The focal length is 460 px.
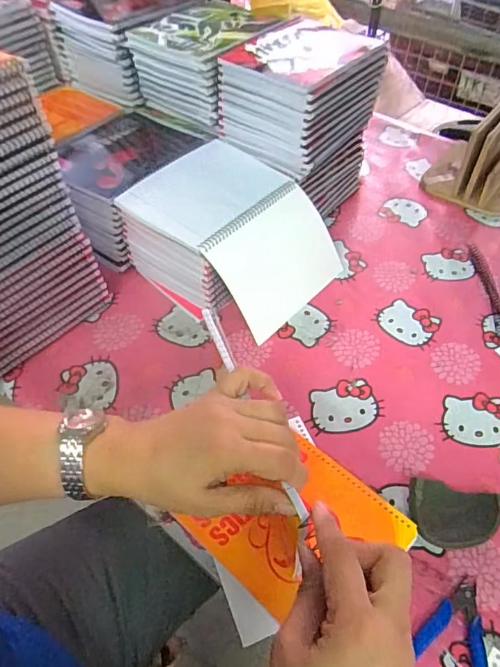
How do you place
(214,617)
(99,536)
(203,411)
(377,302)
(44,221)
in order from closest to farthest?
(203,411) → (99,536) → (44,221) → (377,302) → (214,617)

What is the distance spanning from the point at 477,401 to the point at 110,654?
1.550ft

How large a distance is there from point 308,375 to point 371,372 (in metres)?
0.081

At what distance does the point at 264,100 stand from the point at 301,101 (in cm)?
6.5

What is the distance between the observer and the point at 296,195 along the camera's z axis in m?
0.665

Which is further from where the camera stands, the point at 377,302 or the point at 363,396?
the point at 377,302

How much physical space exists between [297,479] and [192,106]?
2.069 ft

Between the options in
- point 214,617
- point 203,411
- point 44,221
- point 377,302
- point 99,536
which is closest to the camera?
point 203,411

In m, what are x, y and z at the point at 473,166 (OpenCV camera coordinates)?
(0.368, -0.273, 0.769)

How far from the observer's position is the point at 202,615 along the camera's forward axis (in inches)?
39.32

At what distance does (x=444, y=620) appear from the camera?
38.9cm

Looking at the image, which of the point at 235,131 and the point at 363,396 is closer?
the point at 363,396

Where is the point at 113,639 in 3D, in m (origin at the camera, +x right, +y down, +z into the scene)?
(-0.124, 0.281, 0.411)

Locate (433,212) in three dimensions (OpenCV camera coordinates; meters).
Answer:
(0.310, -0.202, 0.784)

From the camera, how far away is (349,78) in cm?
64.1

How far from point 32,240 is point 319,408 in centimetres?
38.3

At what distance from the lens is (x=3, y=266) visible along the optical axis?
0.541 meters

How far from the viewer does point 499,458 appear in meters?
0.496

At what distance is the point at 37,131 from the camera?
1.673 feet

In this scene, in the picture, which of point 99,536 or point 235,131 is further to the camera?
point 235,131

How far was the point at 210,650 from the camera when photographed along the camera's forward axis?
96.1 centimetres

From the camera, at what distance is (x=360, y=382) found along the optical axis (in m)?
0.571

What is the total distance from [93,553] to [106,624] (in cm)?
7.1
